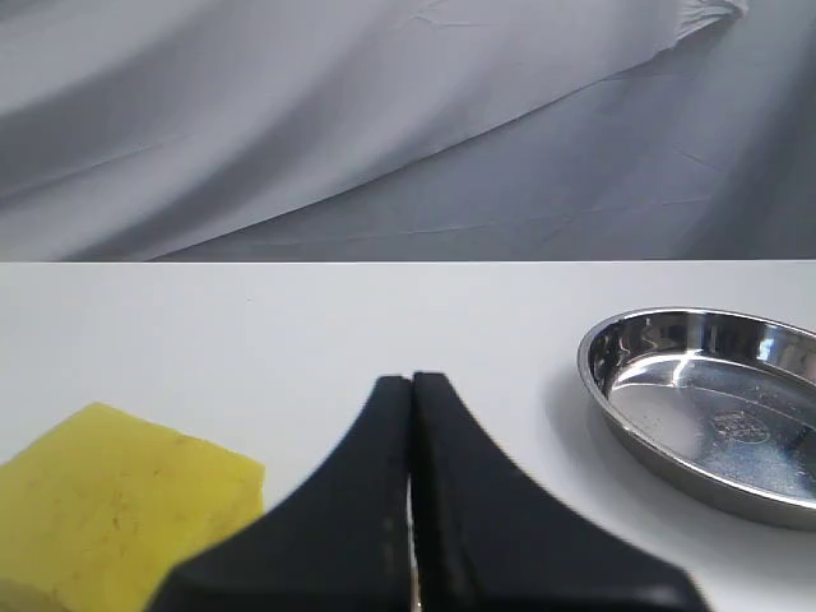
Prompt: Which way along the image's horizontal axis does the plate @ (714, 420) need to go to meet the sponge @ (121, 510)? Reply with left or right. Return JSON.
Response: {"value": "left"}

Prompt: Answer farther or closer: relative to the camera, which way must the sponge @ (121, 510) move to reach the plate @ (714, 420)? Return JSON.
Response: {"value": "farther"}

